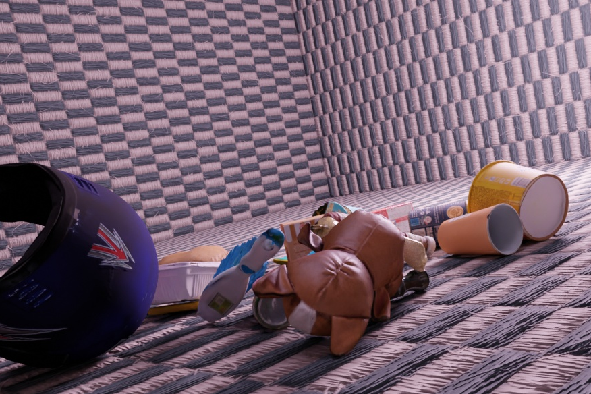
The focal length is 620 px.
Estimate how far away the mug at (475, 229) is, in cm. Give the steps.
Opposite edges: (437, 230), (523, 230)
Physical size ≈ 13.6 cm
Size in pixels = 523 - 437 = 86 px
Distance from the camera = focal length * physical size / size in pixels = 620 * 13.6 / 86 = 98.0 cm
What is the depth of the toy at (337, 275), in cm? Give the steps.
Opposite edges: (388, 219), (294, 328)
Physical size ≈ 16.0 cm
Size in pixels = sqrt((388 - 294)^2 + (328 - 219)^2) = 144 px
Distance from the camera = focal length * physical size / size in pixels = 620 * 16.0 / 144 = 68.9 cm
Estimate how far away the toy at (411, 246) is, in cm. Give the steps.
Opposite edges: (318, 220), (429, 257)
Physical size ≈ 15.2 cm
Size in pixels = sqrt((429 - 318)^2 + (257 - 220)^2) = 117 px
Distance from the camera = focal length * physical size / size in pixels = 620 * 15.2 / 117 = 80.5 cm
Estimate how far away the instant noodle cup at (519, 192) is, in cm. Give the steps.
Opposite edges: (471, 184), (566, 215)
Physical size ≈ 16.6 cm
Size in pixels = sqrt((566 - 471)^2 + (215 - 184)^2) = 100 px
Distance from the camera = focal length * physical size / size in pixels = 620 * 16.6 / 100 = 102.9 cm
